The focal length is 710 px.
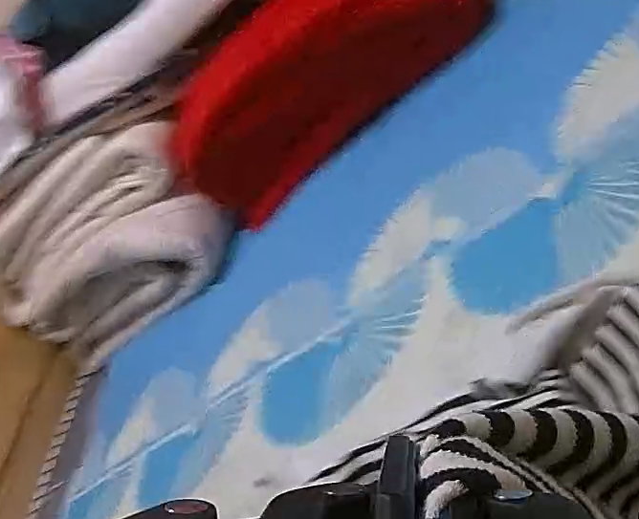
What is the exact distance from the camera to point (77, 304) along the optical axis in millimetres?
1482

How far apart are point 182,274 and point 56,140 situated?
0.374m

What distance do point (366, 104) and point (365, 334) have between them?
49.9 cm

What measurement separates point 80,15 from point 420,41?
0.712 m

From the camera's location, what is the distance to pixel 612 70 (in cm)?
70.0

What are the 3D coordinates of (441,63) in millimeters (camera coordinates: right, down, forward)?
(187, -313, 1095)

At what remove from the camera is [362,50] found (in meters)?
1.075

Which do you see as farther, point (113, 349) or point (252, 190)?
point (113, 349)

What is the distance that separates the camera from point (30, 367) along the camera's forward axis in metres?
1.582

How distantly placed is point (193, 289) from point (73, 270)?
0.903 feet

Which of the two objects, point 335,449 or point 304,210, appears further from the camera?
point 304,210

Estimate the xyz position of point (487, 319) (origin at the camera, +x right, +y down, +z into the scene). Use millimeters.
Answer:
(150, 54, 626)

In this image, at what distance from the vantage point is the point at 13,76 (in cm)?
133.3

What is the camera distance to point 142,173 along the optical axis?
131.9cm

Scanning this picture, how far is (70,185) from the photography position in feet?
4.472

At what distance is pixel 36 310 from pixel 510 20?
1.150 m

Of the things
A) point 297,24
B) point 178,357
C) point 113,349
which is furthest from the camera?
point 113,349

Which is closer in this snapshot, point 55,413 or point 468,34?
point 468,34

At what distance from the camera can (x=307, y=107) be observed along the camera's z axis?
3.782 feet

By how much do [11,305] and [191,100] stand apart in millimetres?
725

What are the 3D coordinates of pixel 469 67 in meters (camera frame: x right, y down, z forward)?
(0.213, -0.284, 1.006)

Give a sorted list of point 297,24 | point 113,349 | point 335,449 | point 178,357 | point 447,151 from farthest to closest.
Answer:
point 113,349 > point 178,357 > point 297,24 > point 447,151 > point 335,449

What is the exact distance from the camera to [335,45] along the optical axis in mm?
1067
